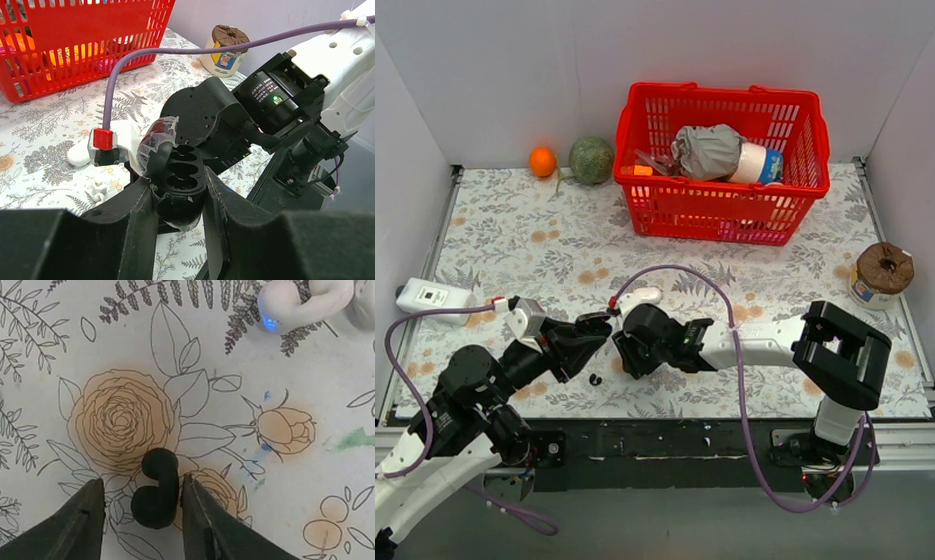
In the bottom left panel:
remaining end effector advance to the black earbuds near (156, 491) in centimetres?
0.6
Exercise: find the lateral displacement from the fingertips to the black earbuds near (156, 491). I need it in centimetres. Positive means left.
-0.5
